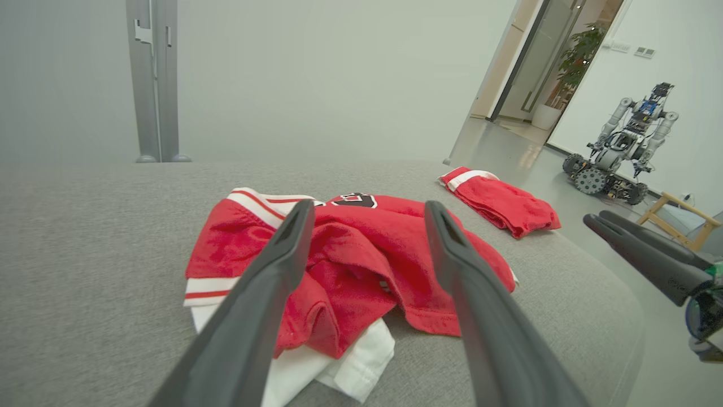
Input: distance from camera to pixel <549, 112>? (Unit: metres)
Output: 3.79 m
Input: distance from camera to pixel <599, 316>? (Unit: metres)
Output: 0.33 m
Input: distance from camera to pixel <630, 63>? (Unit: metres)
Output: 2.91 m
Input: distance from camera to pixel <284, 254>? (Unit: metres)
Output: 0.08 m
